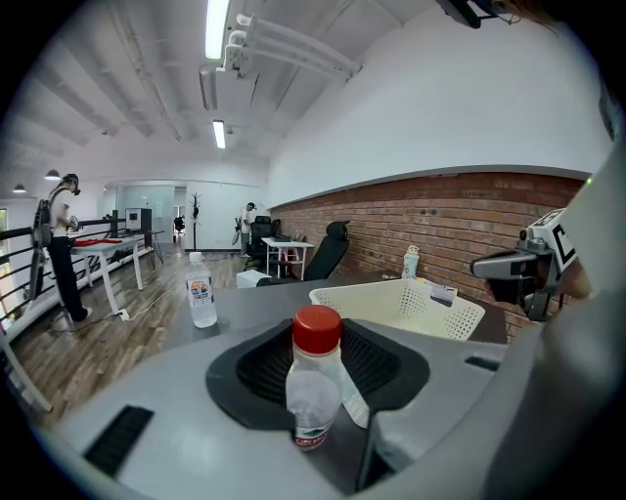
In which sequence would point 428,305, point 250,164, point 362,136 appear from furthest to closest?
point 250,164
point 362,136
point 428,305

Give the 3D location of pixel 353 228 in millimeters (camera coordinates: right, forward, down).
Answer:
(379, 1398, -199)

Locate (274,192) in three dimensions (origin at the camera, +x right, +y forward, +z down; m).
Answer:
(-1.009, 3.540, -1.409)

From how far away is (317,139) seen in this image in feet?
5.612

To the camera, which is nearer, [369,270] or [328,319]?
[328,319]

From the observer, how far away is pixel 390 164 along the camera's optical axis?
34.15 inches

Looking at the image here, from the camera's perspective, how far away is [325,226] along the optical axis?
1824 mm

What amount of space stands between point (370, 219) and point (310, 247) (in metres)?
1.075

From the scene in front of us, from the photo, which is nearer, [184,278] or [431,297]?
[431,297]

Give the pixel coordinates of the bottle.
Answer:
(313, 381)

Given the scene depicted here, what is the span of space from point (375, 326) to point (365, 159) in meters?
1.300

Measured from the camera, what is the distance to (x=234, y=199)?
4022 mm

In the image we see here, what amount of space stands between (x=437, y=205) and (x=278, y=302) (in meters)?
1.021

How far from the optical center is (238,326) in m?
0.350

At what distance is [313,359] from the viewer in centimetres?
8.8

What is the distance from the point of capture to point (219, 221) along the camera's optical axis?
3906 millimetres

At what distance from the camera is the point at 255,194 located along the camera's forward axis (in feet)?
14.167

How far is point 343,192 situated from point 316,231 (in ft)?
2.248
